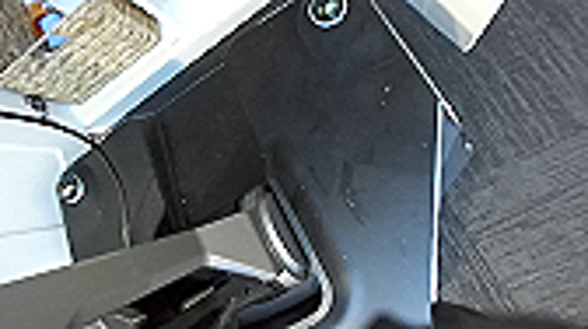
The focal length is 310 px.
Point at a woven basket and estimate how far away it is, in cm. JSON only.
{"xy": [110, 29], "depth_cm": 64.0}
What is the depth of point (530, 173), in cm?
59.1
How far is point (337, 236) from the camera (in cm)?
38.9
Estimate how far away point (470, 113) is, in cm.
62.6
